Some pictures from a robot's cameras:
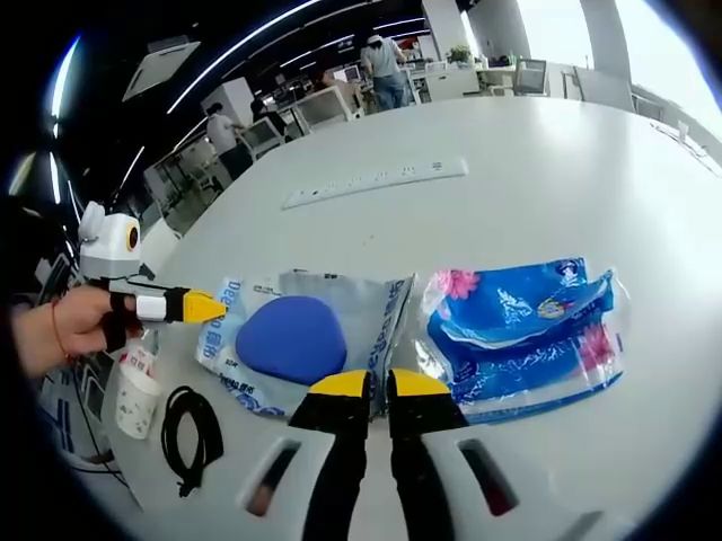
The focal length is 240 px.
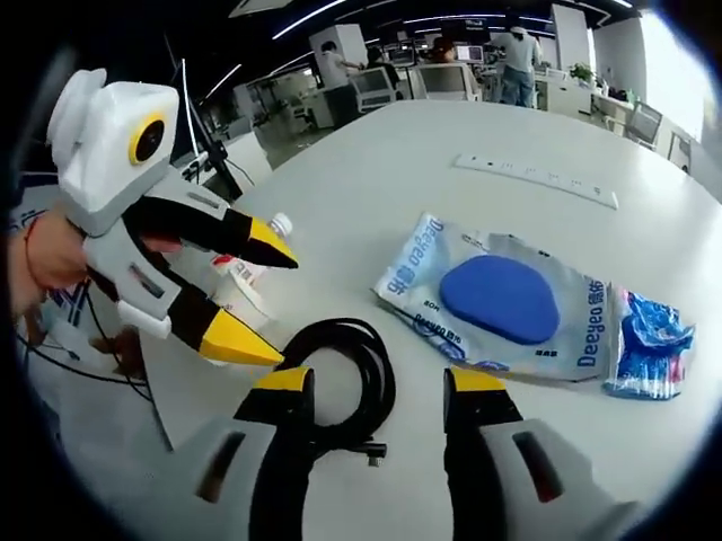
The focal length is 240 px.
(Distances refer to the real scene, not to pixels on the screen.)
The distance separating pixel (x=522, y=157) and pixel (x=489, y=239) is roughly 10.5 inches.
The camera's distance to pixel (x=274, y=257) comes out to 6.5 inches.
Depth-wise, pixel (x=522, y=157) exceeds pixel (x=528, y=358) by 8.1 inches.
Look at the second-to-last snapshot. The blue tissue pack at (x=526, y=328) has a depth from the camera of 4.5 inches.
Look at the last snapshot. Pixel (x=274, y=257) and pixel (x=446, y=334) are 5.6 inches apart.
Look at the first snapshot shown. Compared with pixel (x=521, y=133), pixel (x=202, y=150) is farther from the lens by 117.2 inches.
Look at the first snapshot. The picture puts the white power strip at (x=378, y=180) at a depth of 13.3 inches.
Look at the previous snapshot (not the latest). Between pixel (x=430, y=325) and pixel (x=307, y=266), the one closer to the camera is pixel (x=430, y=325).
